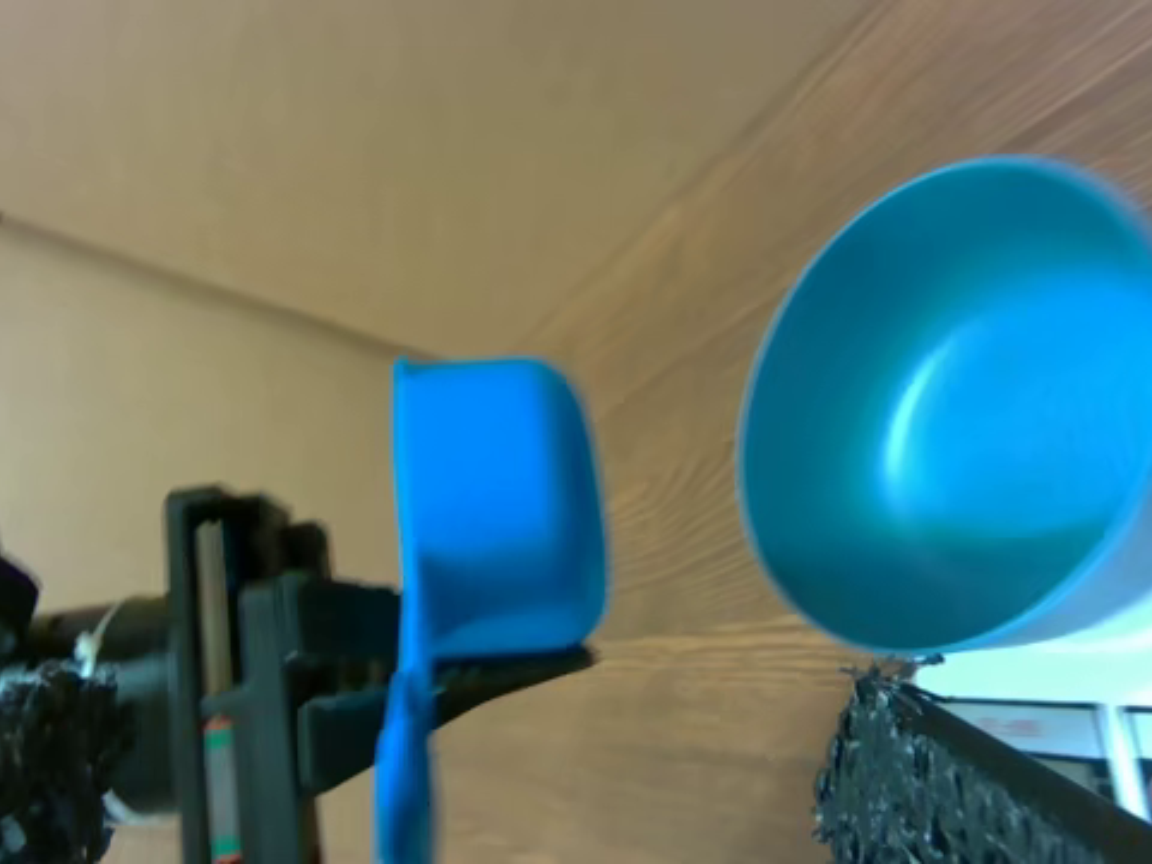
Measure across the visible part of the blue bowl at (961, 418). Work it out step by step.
Real span: about 15.9 cm
Opposite edges: (846, 640), (1080, 172)
Apparent span = sqrt((1080 - 846)^2 + (640 - 172)^2) = 523 px
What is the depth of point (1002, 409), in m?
0.294
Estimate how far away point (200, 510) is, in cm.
19.4
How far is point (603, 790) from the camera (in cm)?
55.0
